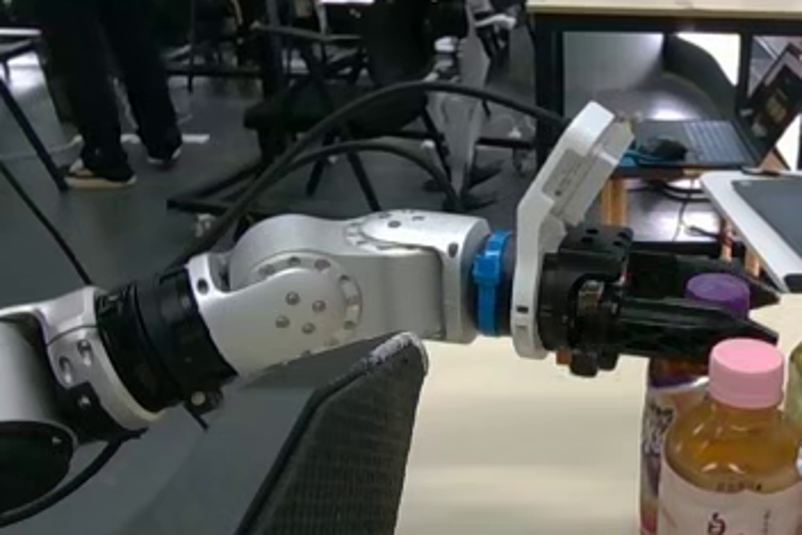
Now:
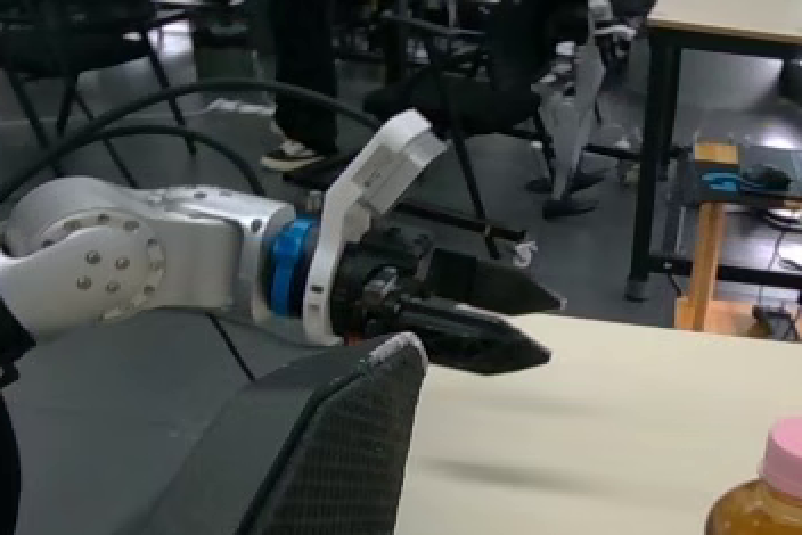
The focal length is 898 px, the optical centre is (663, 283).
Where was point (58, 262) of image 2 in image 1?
moved
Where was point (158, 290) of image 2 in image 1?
moved
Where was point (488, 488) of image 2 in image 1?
[446, 460]
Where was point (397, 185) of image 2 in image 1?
moved
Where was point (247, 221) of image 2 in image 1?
moved
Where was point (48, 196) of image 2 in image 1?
moved
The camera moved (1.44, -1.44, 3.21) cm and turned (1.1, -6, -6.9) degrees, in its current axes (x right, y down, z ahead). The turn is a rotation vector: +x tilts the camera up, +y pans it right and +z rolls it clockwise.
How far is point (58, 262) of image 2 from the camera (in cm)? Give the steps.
Same point in image 1: it moved, so can't triangulate
Depth by eye ≈ 37.0 cm
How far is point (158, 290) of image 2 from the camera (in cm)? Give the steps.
Same point in image 1: it moved, so can't triangulate
Depth by eye ≈ 40.1 cm
